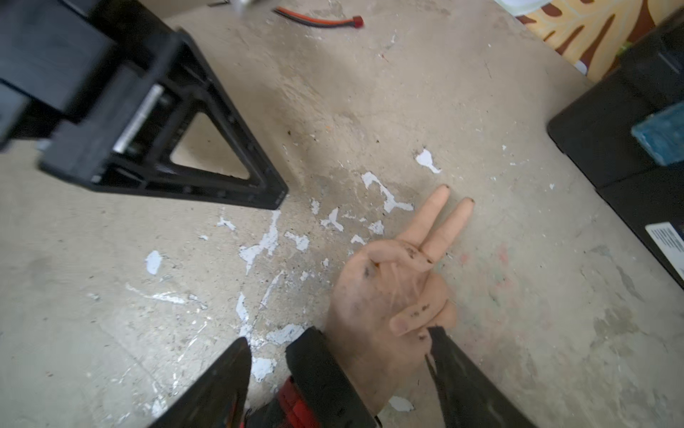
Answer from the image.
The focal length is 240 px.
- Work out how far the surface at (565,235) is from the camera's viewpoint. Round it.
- Depth: 0.28 m.
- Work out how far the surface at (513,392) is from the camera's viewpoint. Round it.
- Depth: 0.21 m.
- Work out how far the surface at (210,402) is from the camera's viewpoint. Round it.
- Depth: 0.07 m.
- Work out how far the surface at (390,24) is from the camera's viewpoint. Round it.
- Depth: 0.33 m.
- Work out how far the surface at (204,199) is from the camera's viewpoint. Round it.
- Depth: 0.12 m.
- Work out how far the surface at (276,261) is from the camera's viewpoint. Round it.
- Depth: 0.21 m.
